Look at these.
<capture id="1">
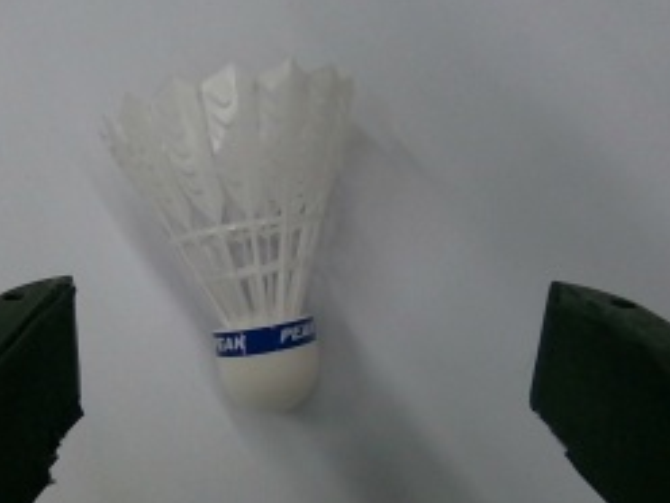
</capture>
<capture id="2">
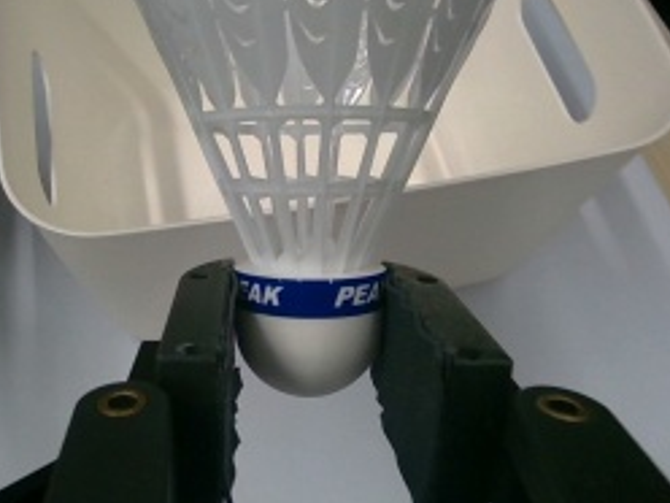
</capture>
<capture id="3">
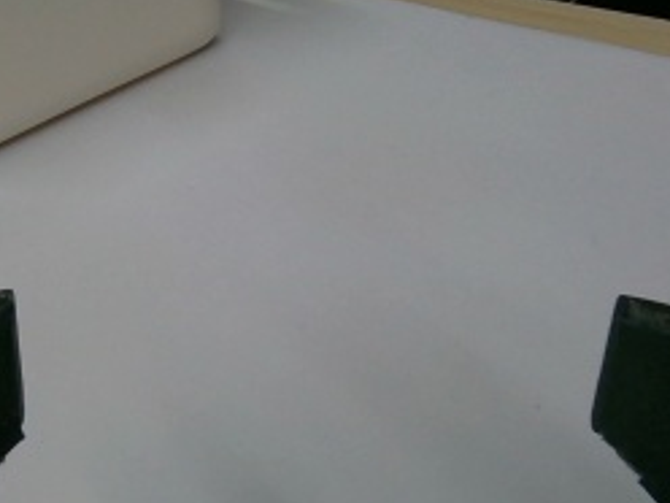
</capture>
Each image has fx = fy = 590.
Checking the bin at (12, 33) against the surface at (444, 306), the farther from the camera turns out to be the bin at (12, 33).
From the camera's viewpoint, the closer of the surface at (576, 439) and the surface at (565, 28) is the surface at (576, 439).
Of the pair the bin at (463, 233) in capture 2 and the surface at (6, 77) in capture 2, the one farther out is the bin at (463, 233) in capture 2.
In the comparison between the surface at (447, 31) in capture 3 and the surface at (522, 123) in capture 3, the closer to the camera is the surface at (522, 123) in capture 3.
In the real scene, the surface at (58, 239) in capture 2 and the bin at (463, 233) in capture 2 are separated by 6.7 inches, point to point.
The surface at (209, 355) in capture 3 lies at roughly 8.4 inches from the camera.
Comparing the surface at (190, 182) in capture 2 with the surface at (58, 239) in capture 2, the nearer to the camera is the surface at (58, 239) in capture 2.
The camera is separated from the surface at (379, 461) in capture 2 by 12.3 inches.
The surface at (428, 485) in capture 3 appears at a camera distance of 6.8 inches.
